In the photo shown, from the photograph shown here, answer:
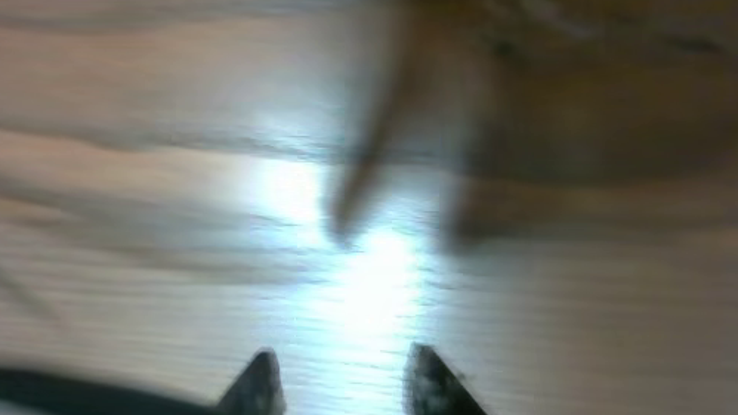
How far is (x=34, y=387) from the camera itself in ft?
0.54

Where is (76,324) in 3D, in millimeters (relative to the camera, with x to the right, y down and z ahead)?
(-92, 37, 143)

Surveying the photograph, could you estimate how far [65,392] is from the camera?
16.2 cm

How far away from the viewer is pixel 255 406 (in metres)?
0.07

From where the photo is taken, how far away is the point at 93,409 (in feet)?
0.54

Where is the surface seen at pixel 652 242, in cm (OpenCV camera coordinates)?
(5.6, 0.7, 9.8)

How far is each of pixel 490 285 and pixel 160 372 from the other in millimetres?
109

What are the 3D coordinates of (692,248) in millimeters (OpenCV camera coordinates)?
(63, 8, 97)

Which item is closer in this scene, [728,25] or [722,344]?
[728,25]

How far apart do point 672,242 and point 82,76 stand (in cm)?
12.5

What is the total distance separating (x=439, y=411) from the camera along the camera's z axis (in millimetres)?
68

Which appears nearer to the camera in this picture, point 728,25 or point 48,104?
point 728,25

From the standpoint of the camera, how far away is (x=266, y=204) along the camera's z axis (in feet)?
0.35

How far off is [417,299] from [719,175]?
64 millimetres

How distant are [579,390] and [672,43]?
85 millimetres

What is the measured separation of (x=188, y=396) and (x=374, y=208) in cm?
10.0

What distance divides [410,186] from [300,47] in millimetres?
35

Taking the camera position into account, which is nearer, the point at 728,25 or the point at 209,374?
the point at 728,25

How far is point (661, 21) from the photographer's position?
7.8 centimetres

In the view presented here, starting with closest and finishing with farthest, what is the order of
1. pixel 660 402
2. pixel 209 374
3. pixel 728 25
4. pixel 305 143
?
pixel 728 25 < pixel 305 143 < pixel 660 402 < pixel 209 374

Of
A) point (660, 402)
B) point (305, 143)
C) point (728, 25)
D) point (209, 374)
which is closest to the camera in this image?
point (728, 25)

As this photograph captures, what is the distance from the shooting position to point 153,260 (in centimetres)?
12.3

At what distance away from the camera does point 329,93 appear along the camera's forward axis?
9.2cm
